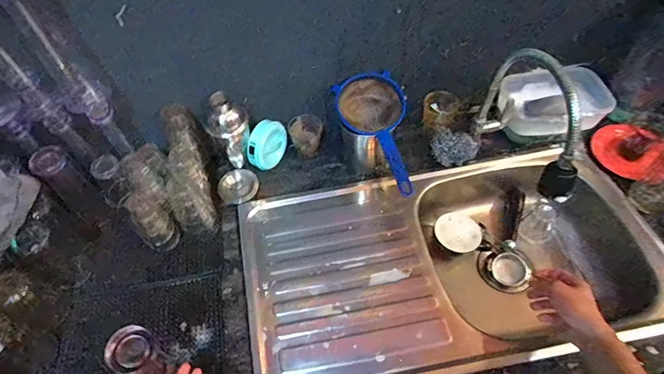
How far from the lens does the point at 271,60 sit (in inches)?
31.16

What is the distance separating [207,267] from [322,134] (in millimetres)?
377

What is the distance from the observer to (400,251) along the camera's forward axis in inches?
29.36

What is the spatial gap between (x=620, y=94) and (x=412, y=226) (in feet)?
1.892

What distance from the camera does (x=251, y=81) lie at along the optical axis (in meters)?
0.809

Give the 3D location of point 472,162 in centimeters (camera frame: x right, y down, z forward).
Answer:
(29.8, -5.0, 86.5)

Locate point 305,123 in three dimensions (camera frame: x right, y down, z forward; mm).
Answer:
(-61, -138, 866)

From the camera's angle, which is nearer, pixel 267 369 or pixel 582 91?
pixel 267 369

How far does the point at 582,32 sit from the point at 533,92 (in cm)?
14.9

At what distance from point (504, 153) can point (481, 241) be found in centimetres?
20.4

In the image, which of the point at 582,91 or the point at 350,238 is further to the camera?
the point at 582,91

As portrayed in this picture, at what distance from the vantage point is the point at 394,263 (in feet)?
2.405

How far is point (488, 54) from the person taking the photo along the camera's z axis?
78.8 centimetres

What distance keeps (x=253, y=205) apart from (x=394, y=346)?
390mm

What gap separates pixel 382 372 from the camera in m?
0.621

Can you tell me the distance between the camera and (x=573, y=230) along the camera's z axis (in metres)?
0.857

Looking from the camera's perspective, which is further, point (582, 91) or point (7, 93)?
point (582, 91)

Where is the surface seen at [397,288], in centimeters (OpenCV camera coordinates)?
(11.5, 18.2, 70.1)

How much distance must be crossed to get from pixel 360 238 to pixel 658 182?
58.0 cm

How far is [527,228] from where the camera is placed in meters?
0.904

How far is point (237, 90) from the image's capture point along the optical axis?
813 mm
